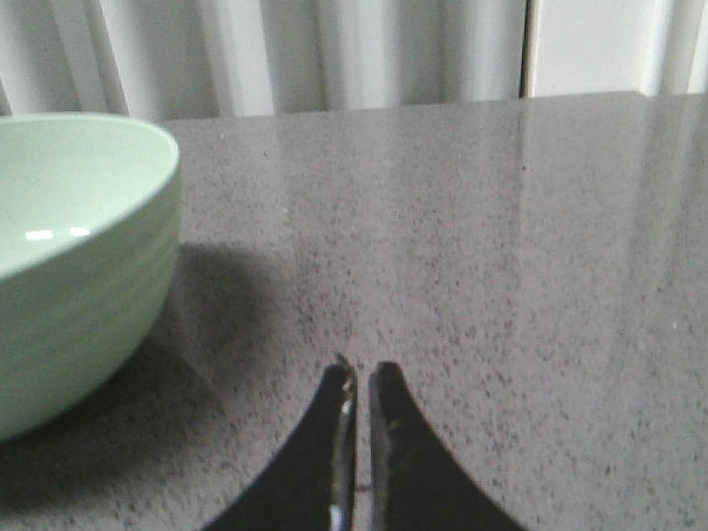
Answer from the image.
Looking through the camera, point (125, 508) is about 0.215 m away.
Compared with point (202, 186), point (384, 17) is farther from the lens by 0.119 m.
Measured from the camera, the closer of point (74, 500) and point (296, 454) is point (296, 454).
